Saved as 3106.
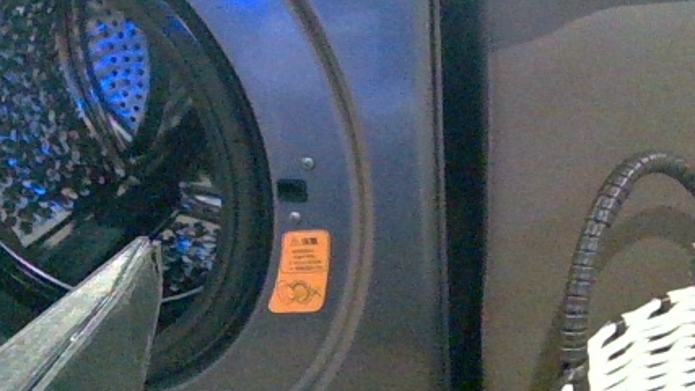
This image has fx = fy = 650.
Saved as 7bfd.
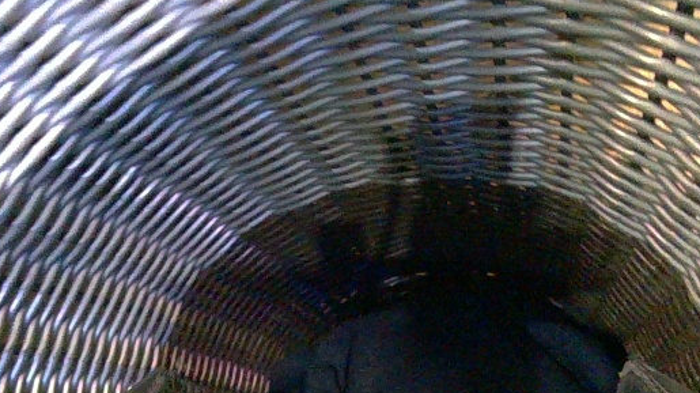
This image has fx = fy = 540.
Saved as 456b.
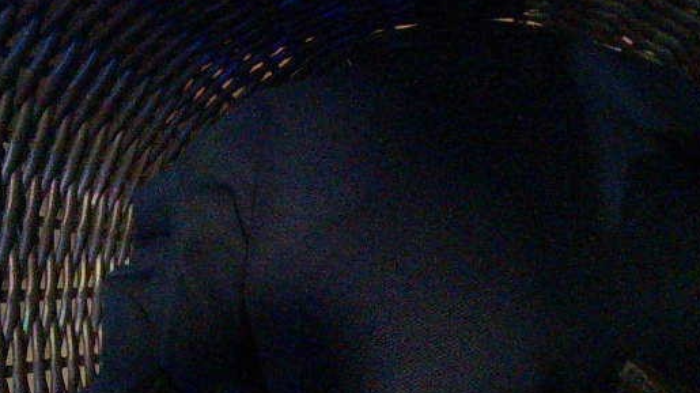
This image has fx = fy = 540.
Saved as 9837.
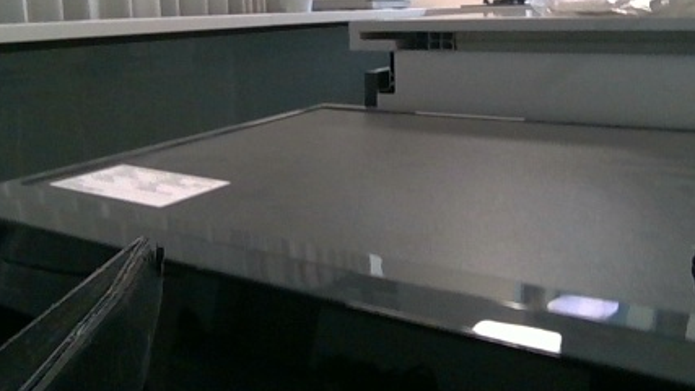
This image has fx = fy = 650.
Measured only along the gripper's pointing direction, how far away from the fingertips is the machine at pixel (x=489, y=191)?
Roughly 30.7cm ahead of the tips.
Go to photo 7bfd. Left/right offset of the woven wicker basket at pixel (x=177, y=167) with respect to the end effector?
9.1cm left, approximately.
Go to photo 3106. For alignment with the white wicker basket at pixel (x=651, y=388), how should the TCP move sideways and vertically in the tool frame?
About 14.0cm right and 21.9cm down.
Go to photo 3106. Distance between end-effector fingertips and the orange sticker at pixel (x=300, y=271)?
About 31.9cm straight-line.
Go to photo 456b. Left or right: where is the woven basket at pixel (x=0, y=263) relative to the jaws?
I'm going with left.
